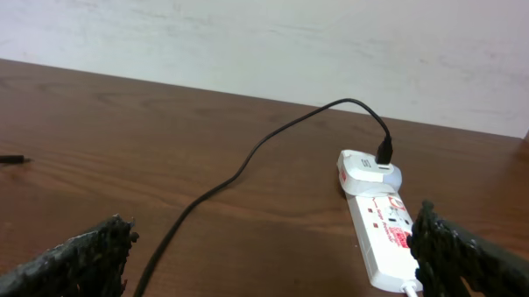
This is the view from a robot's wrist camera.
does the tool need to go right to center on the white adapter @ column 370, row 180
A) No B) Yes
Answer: B
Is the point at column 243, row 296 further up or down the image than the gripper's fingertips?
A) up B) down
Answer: B
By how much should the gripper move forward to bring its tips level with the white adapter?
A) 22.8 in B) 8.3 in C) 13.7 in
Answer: B
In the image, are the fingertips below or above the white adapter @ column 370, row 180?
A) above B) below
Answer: B
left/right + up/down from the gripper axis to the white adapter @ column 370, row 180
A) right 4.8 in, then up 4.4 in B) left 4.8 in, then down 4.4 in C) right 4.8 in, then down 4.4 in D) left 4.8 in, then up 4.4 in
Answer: C
